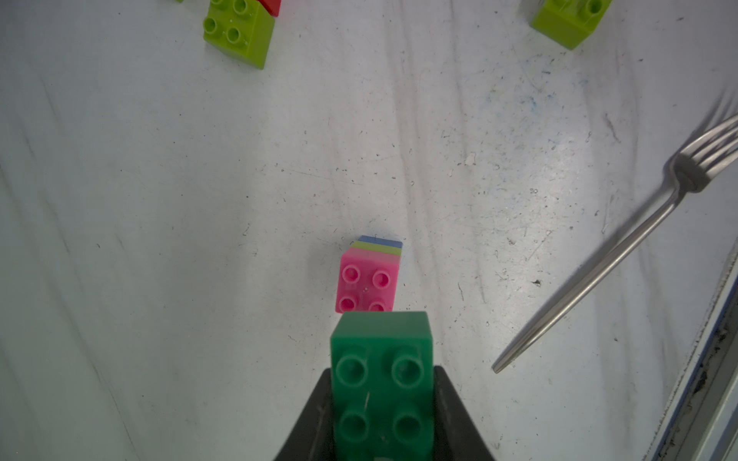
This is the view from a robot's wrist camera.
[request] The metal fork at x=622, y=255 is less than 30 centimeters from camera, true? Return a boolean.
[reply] true
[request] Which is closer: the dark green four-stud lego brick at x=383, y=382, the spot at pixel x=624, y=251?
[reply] dark green four-stud lego brick at x=383, y=382
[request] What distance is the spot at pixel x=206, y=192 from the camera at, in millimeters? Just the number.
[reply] 190
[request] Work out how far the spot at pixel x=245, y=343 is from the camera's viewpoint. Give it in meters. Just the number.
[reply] 0.208
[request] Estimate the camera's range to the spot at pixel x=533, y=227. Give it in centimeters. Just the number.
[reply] 17.7
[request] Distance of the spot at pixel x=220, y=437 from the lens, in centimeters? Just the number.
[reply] 22.4
